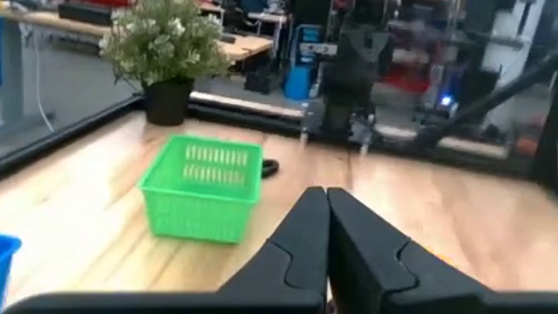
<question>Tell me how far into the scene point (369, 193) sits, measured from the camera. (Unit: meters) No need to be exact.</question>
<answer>The camera is 0.61 m from point (369, 193).</answer>
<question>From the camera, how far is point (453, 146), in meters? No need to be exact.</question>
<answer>0.79 m, roughly.</answer>
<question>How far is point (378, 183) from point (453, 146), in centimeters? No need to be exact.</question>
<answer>~24 cm</answer>
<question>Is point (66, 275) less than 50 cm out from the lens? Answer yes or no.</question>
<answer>yes</answer>
